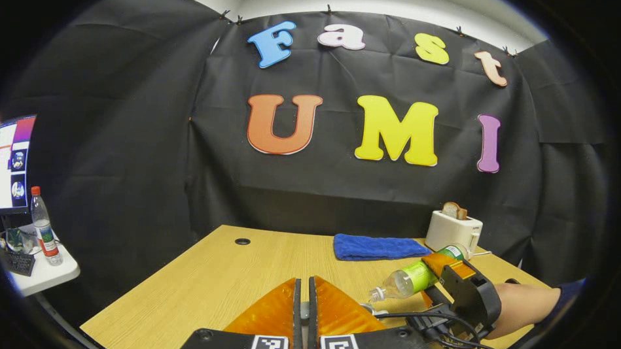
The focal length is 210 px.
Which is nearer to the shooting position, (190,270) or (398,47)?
(190,270)

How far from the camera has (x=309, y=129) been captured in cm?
82.9

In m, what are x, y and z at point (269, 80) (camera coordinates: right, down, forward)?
(-0.184, -0.499, 0.870)

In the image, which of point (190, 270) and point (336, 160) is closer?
point (190, 270)

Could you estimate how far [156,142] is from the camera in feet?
2.186

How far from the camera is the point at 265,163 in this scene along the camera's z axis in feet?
2.710

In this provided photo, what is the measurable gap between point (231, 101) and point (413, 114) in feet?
2.610

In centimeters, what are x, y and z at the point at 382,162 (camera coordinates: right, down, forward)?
(28.1, -5.8, 78.4)

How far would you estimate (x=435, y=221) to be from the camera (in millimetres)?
673

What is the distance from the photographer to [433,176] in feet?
2.461

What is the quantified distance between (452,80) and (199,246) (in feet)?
4.374

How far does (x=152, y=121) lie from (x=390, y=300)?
3.373ft

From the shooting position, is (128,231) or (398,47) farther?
(398,47)

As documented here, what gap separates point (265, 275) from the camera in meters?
0.453

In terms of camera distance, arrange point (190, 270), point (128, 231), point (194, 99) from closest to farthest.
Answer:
1. point (190, 270)
2. point (128, 231)
3. point (194, 99)

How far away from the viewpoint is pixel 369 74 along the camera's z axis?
0.816 m

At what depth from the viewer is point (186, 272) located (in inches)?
15.20

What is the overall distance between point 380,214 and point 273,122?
0.607 m

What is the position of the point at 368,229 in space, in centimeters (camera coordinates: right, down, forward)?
(23.4, 24.5, 78.1)

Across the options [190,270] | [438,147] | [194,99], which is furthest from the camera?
[194,99]

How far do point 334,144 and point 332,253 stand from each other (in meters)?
0.465

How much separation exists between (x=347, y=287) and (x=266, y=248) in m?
0.306

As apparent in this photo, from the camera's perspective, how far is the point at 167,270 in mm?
369
